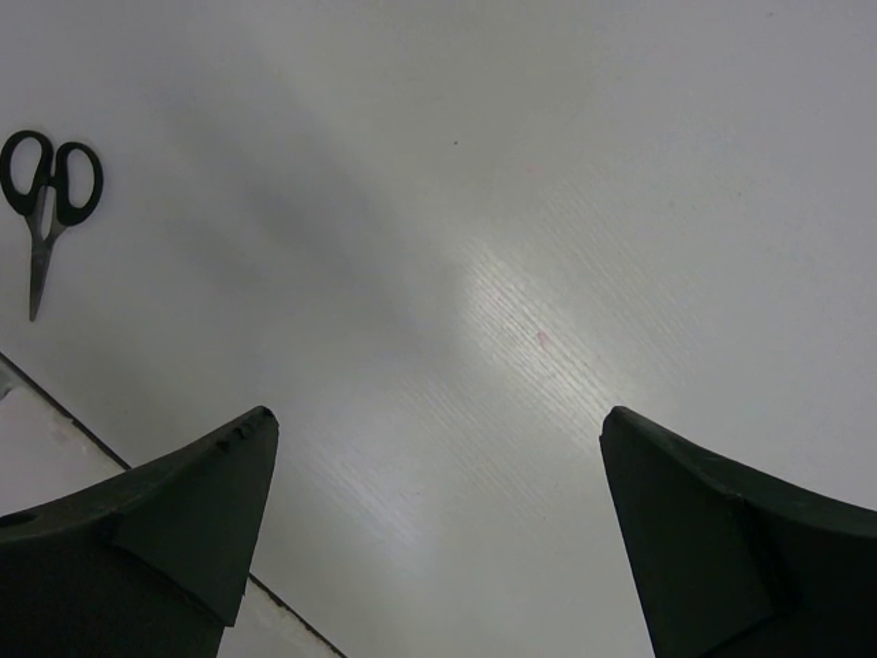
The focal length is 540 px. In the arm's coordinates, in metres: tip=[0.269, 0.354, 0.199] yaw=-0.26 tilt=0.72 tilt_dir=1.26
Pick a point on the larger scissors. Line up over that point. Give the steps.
Larger scissors: at (29, 202)
Going straight down, the gripper lands at: (424, 329)
Error right in the picture ≈ -0.242 m
Error up in the picture ≈ 0.082 m
Picture right, in the arm's axes = (cos(yaw), sin(yaw)) = (cos(-0.26), sin(-0.26)) = (0.966, -0.257)
Picture up, in the arm's axes = (-sin(yaw), cos(yaw)) = (0.257, 0.966)
Move = error right × picture right + error up × picture up = -0.242 × (0.966, -0.257) + 0.082 × (0.257, 0.966) = (-0.213, 0.141) m
New position = tip + move = (0.269, 0.354) + (-0.213, 0.141) = (0.056, 0.495) m
Distance to move = √((-0.213)² + 0.141²) = 0.255 m
Lined up already (within 0.02 m)? 0.255 ≥ 0.02, so no
